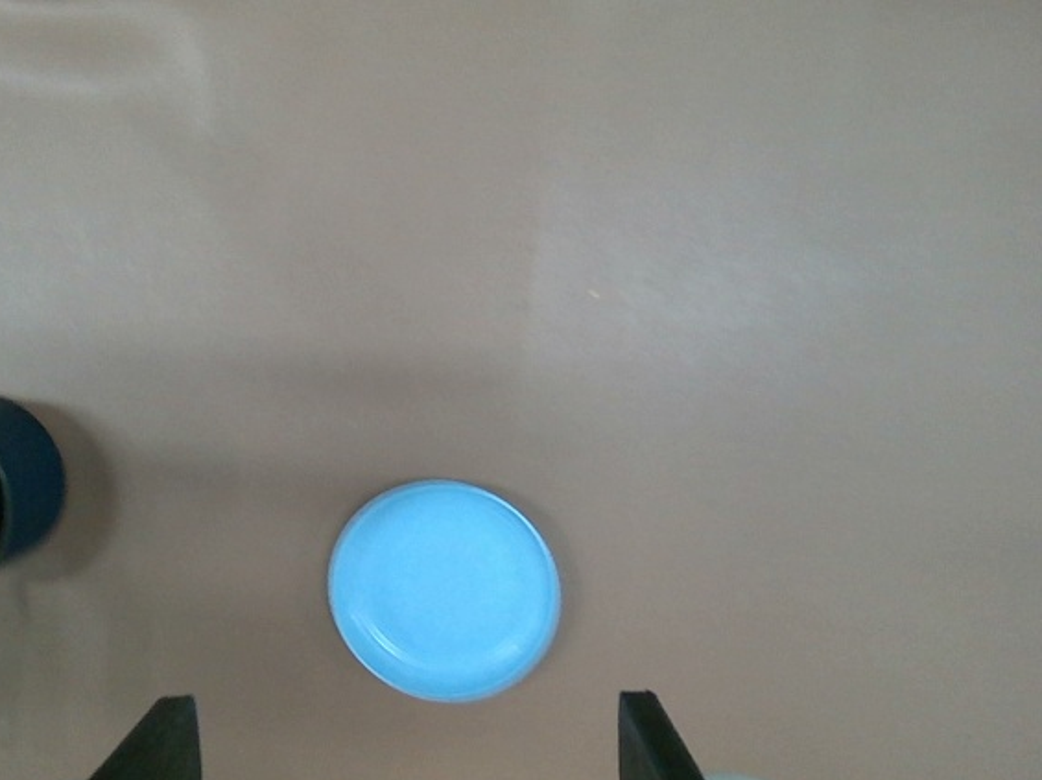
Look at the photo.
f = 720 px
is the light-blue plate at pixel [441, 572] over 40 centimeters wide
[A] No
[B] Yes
A
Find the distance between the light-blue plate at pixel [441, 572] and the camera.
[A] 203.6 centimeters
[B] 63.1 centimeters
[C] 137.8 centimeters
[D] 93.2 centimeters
B
